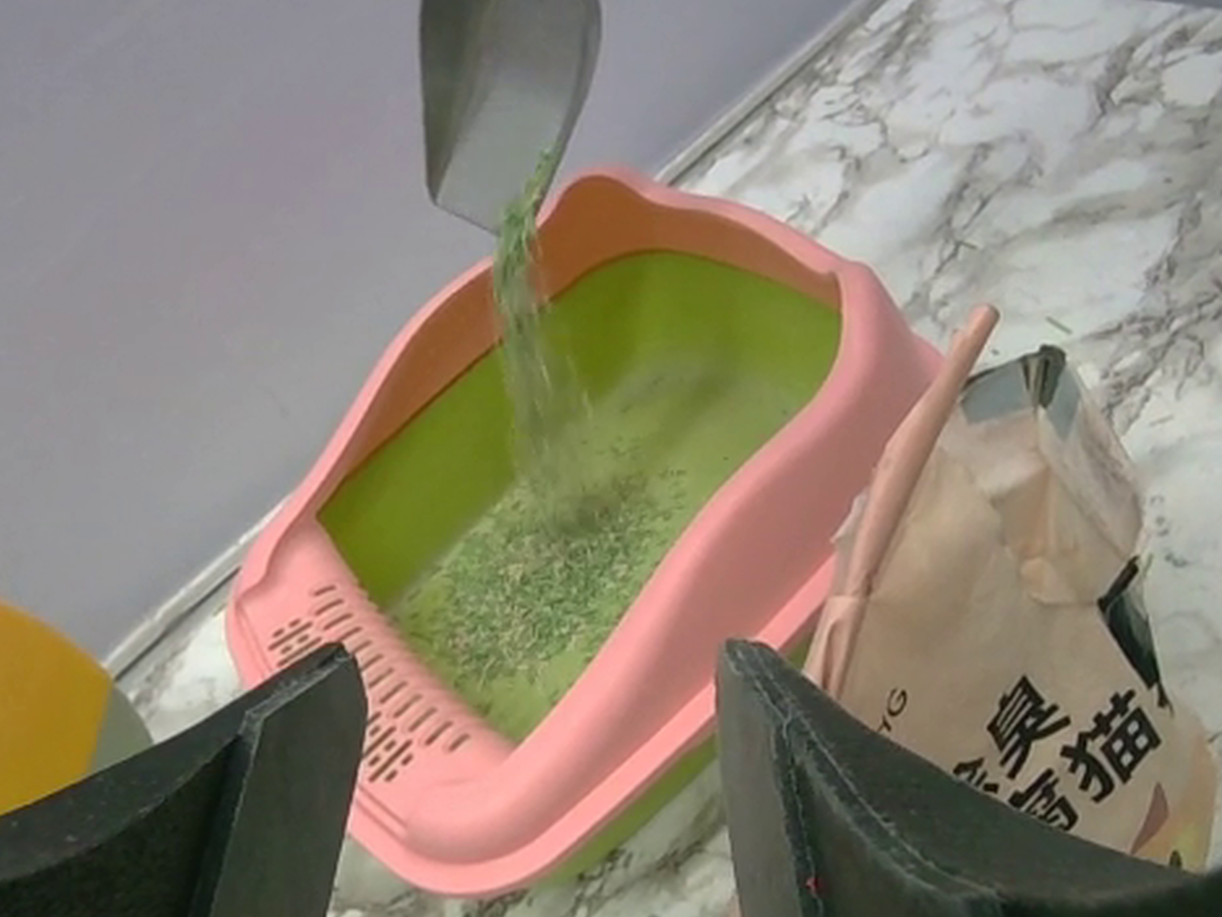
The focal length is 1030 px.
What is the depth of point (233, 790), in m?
0.09
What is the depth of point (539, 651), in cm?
57.5
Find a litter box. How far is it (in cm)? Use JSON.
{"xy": [748, 364], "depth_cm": 62.9}
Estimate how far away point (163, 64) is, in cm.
56.5
